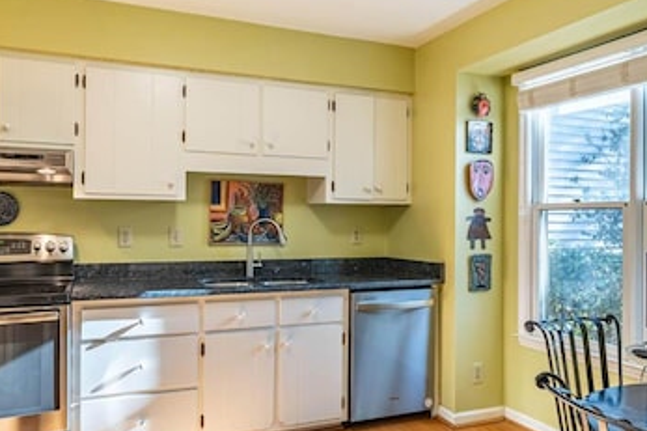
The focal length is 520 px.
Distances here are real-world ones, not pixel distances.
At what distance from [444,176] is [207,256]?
1.67 meters

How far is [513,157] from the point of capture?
3.57 m

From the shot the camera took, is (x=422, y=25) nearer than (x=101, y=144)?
No

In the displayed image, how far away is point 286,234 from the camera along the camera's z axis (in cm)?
370

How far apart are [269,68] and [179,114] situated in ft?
2.17

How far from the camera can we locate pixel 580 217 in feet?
10.4

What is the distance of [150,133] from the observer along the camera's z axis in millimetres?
3019

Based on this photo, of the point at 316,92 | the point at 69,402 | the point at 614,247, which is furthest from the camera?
the point at 316,92

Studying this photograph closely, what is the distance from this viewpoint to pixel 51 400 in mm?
2437

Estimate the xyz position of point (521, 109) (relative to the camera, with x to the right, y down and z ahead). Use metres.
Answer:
(1.23, -0.67, 3.40)

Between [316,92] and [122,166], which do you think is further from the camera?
[316,92]

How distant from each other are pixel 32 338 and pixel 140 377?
60 cm

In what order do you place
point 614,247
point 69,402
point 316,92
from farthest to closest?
point 316,92
point 614,247
point 69,402

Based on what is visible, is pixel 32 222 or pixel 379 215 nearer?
pixel 32 222

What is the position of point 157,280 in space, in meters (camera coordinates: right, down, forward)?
(-1.06, 0.41, 3.19)

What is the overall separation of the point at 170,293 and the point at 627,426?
2210 millimetres

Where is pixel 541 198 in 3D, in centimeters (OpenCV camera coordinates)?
(138, -11, 344)

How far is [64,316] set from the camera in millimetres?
2461

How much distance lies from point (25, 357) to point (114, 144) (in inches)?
49.0

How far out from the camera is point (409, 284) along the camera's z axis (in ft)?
11.2

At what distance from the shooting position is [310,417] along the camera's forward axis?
317 centimetres

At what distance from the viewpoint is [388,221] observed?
4078 millimetres

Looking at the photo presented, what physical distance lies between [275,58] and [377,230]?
5.00 ft
